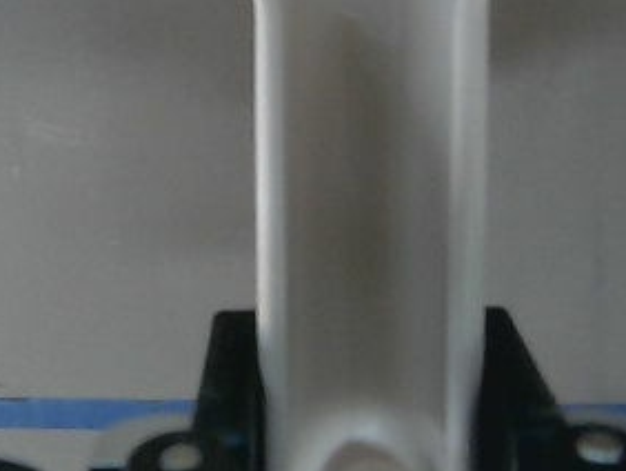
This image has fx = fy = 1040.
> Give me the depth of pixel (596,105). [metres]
0.24 metres.
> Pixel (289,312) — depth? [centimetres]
15 centimetres.
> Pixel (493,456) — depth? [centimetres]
14 centimetres.
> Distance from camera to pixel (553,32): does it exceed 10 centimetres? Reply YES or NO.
YES.
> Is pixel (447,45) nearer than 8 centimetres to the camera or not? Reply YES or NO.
NO.
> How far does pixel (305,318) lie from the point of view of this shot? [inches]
6 inches.
